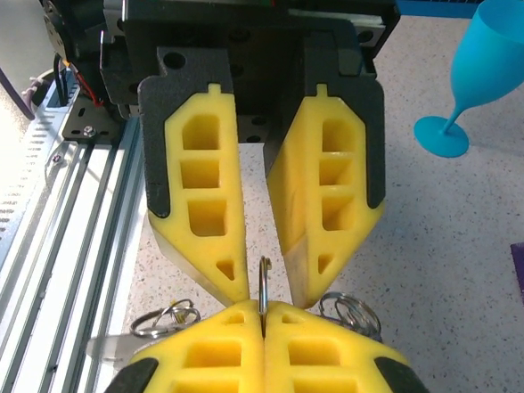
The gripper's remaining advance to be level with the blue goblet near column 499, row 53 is 28.7 cm.
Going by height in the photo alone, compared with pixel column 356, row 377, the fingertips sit higher.
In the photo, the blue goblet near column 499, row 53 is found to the right of the gripper.
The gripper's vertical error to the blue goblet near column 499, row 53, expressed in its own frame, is 4.4 cm up.
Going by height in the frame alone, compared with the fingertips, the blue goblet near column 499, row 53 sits higher.
